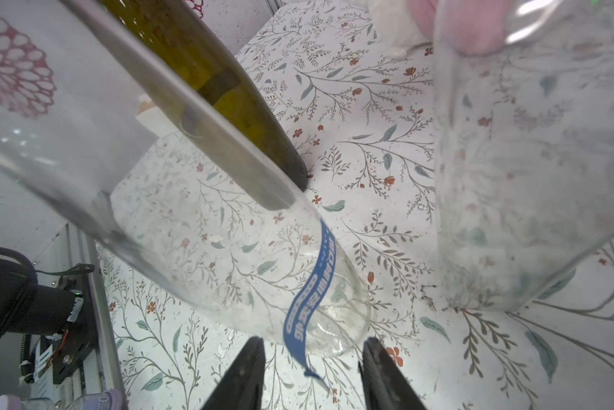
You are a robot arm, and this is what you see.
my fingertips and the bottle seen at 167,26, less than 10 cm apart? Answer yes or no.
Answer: No
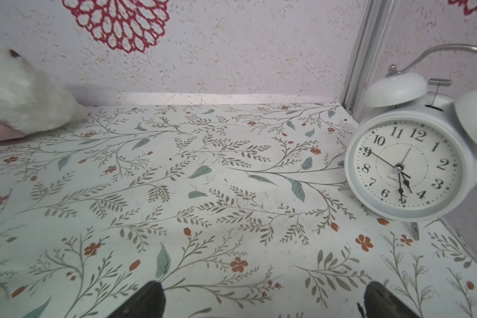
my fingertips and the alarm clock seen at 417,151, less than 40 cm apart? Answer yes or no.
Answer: Yes
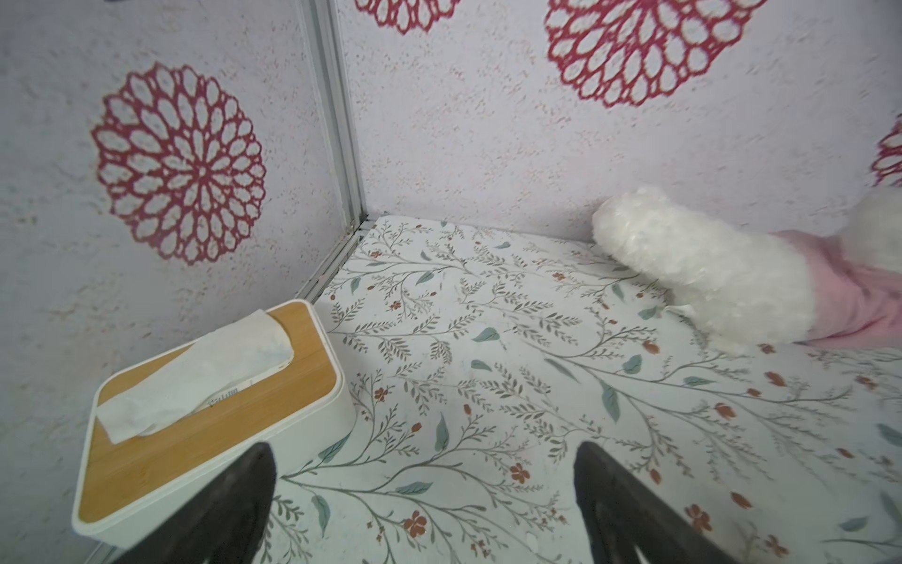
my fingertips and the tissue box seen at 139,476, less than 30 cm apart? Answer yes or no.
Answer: Yes
